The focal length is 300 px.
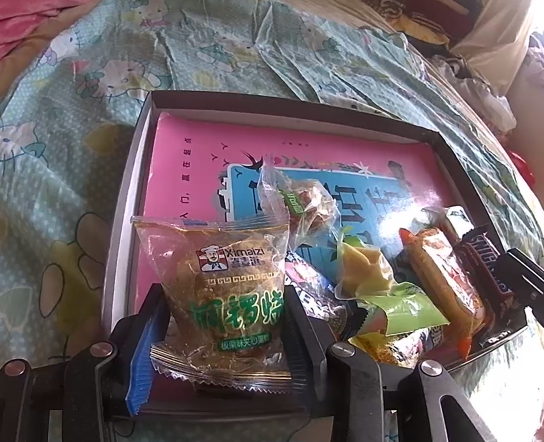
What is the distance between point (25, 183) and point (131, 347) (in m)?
0.150

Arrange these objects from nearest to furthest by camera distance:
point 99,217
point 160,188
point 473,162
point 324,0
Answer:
point 99,217 → point 160,188 → point 473,162 → point 324,0

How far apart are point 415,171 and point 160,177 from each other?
0.241 m

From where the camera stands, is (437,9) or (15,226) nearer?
(15,226)

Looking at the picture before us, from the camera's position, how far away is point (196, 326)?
9.7 centimetres

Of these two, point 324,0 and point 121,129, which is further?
point 324,0

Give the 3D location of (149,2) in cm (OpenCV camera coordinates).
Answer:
(-19.6, -38.0, 38.8)

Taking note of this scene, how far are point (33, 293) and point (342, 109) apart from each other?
28.5 cm

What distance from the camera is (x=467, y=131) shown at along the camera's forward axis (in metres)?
0.423

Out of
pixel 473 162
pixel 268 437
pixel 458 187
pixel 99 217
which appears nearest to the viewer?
pixel 268 437

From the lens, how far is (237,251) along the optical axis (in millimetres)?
108

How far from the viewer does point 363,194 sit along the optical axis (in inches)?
9.54

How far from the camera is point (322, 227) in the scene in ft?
0.585

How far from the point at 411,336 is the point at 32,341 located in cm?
20.1

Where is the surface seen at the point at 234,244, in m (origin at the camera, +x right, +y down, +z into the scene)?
(-0.014, 0.009, 0.110)

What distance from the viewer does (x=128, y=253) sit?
0.525 feet

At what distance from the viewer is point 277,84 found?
0.320 m

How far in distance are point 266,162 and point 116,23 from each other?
1.198 feet

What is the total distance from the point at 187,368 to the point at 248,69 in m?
0.329

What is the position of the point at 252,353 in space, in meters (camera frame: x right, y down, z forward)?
(-0.006, 0.048, 0.102)

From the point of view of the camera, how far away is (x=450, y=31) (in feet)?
4.073

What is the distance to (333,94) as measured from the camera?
341 millimetres

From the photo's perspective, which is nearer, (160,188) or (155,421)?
(155,421)
